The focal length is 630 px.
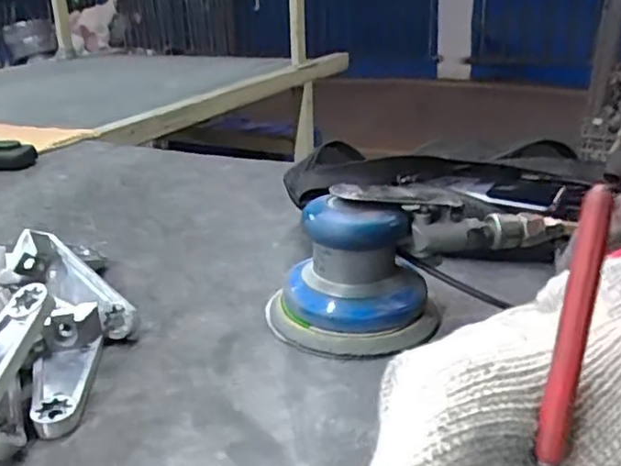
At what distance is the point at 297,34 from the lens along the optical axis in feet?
5.57

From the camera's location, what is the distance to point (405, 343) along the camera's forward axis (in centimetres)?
41.4

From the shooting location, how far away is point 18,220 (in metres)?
0.64

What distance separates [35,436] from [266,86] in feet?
4.36

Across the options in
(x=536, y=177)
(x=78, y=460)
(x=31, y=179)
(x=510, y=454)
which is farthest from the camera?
(x=31, y=179)

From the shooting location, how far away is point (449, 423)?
159 millimetres

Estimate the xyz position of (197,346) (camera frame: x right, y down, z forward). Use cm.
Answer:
(-7.6, 7.7, 42.5)

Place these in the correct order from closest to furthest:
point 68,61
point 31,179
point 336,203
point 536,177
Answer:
point 336,203
point 536,177
point 31,179
point 68,61

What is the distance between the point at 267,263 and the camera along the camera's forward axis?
1.786 ft

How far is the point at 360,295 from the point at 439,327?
0.220 ft

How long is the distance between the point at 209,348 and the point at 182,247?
0.570 feet

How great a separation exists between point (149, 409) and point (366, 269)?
0.530 ft

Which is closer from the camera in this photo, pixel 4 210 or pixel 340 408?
pixel 340 408

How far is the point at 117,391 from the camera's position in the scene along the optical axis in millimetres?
376

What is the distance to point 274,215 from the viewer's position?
649mm

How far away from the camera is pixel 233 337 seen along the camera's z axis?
43.1 centimetres

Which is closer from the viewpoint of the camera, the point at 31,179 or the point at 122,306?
the point at 122,306

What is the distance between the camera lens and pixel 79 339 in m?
0.41

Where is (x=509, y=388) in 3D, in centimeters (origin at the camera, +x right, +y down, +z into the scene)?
(5.0, 3.9, 16.3)

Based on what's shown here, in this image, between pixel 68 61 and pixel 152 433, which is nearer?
pixel 152 433

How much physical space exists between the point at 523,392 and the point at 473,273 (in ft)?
1.19

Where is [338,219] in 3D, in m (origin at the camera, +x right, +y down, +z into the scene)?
(0.018, -0.009, 0.410)

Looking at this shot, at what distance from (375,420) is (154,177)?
0.50 m
